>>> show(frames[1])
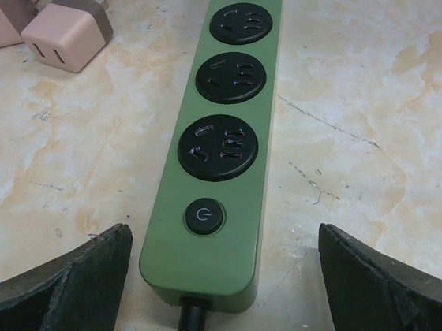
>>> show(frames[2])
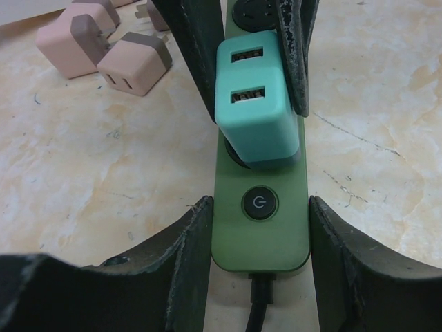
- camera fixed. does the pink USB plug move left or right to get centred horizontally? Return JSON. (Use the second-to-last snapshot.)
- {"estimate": "right"}
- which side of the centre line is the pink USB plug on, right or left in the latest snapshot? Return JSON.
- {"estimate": "left"}
